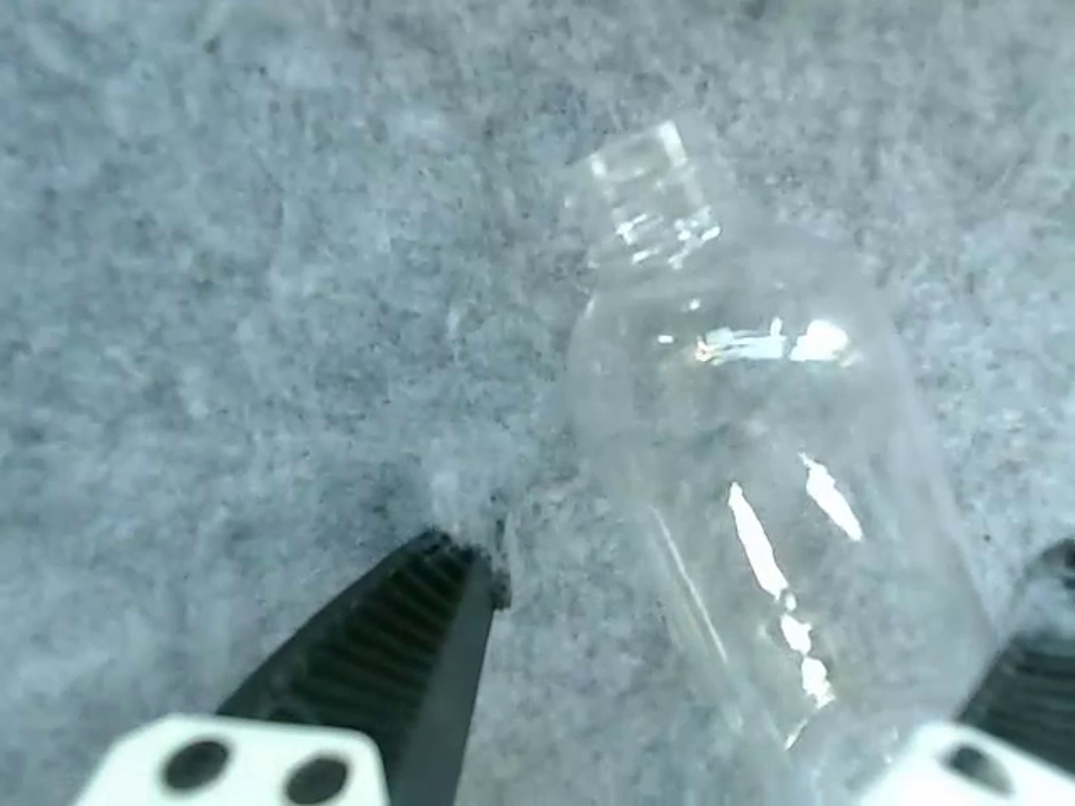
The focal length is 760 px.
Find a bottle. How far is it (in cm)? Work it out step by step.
Pixel: (748, 412)
Opposite edges: (632, 513), (915, 397)
Apparent size = sqrt((915 - 632)^2 + (513 - 397)^2) = 306 px
Real size: about 5.2 cm
Depth = focal length * real size / apparent size = 760 * 5.2 / 306 = 12.9 cm
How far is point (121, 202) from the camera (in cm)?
10.0
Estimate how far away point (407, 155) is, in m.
0.11
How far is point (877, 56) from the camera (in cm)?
11.8
